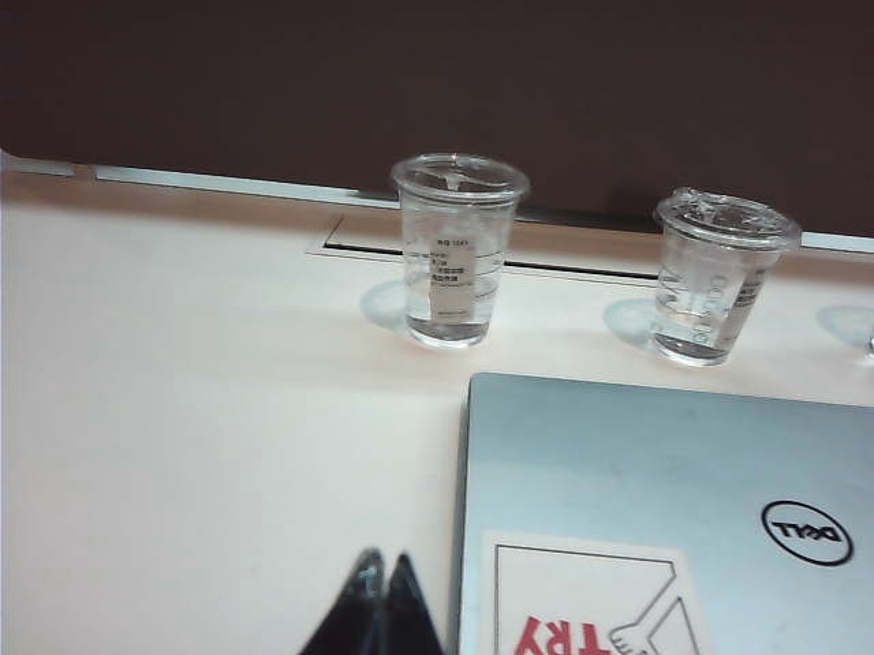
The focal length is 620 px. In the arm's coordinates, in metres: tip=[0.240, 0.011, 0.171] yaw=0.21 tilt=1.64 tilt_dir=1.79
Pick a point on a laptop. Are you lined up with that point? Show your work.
Laptop: at (657, 463)
Where the gripper would land if it went straight down: below the picture
Offset right in the picture ≈ 0.125 m
Offset up in the picture ≈ 0.200 m
Picture right, in the arm's axes = (cos(yaw), sin(yaw)) = (cos(0.21), sin(0.21)) = (0.978, 0.208)
Picture up, in the arm's axes = (-sin(yaw), cos(yaw)) = (-0.208, 0.978)
Move = offset right · picture right + offset up · picture up = 0.125 · (0.978, 0.208) + 0.200 · (-0.208, 0.978) = (0.081, 0.222) m
New position = tip + move = (0.240, 0.011) + (0.081, 0.222) = (0.321, 0.233) m
Distance to move = √(0.081² + 0.222²) = 0.236 m
Lined up (within 0.02 m)? 0.236 ≥ 0.02, so no
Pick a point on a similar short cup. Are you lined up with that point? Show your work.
Similar short cup: at (455, 254)
Where the gripper would land if it went straight down: below the picture
Offset right in the picture ≈ 0.013 m
Offset up in the picture ≈ 0.325 m
Picture right, in the arm's axes = (cos(yaw), sin(yaw)) = (cos(0.21), sin(0.21)) = (0.978, 0.208)
Picture up, in the arm's axes = (-sin(yaw), cos(yaw)) = (-0.208, 0.978)
Move = offset right · picture right + offset up · picture up = 0.013 · (0.978, 0.208) + 0.325 · (-0.208, 0.978) = (-0.055, 0.321) m
New position = tip + move = (0.240, 0.011) + (-0.055, 0.321) = (0.185, 0.332) m
Distance to move = √((-0.055)² + 0.321²) = 0.326 m
Lined up (within 0.02 m)? 0.326 ≥ 0.02, so no
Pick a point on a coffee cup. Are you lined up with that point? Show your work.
Coffee cup: at (717, 281)
Where the gripper would land if it went straight down: below the picture
Offset right in the picture ≈ 0.193 m
Offset up in the picture ≈ 0.328 m
Picture right, in the arm's axes = (cos(yaw), sin(yaw)) = (cos(0.21), sin(0.21)) = (0.978, 0.208)
Picture up, in the arm's axes = (-sin(yaw), cos(yaw)) = (-0.208, 0.978)
Move = offset right · picture right + offset up · picture up = 0.193 · (0.978, 0.208) + 0.328 · (-0.208, 0.978) = (0.121, 0.361) m
New position = tip + move = (0.240, 0.011) + (0.121, 0.361) = (0.361, 0.372) m
Distance to move = √(0.121² + 0.361²) = 0.381 m
Lined up (within 0.02 m)? 0.381 ≥ 0.02, so no
